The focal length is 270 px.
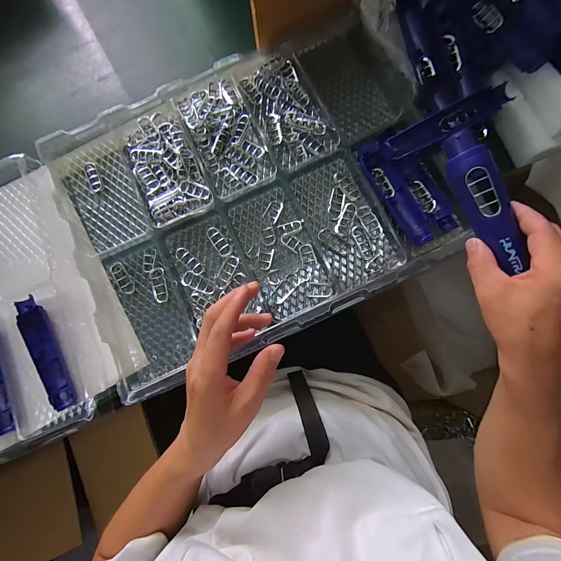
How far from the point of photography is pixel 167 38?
51.7cm

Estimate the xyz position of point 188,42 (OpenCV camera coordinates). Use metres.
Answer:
(-0.179, -0.463, 0.526)

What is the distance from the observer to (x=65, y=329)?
0.390 meters

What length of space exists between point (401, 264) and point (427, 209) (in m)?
0.095

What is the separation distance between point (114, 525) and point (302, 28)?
764mm

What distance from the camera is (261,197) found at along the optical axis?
417 mm

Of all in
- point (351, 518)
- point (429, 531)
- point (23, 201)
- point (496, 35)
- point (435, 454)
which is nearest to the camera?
point (429, 531)

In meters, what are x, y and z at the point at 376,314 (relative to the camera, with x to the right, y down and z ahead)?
(0.305, 0.110, 0.864)

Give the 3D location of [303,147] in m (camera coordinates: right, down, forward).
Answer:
(0.036, -0.209, 0.424)

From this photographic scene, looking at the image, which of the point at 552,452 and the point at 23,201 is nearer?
the point at 552,452

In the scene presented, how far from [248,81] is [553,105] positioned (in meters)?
0.430

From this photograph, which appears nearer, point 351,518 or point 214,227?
point 351,518

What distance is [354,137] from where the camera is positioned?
42.8 cm

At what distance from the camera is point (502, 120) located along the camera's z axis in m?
0.403

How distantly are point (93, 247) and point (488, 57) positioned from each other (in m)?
0.634

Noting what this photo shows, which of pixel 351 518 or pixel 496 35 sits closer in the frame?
pixel 351 518

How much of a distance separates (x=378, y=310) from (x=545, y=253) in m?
0.641

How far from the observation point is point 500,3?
1.208 ft

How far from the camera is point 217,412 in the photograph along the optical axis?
23.5 centimetres

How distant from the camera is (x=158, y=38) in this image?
512mm

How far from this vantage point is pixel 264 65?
445 mm

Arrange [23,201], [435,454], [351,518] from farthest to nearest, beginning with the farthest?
[435,454], [23,201], [351,518]

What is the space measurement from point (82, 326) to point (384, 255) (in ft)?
1.491
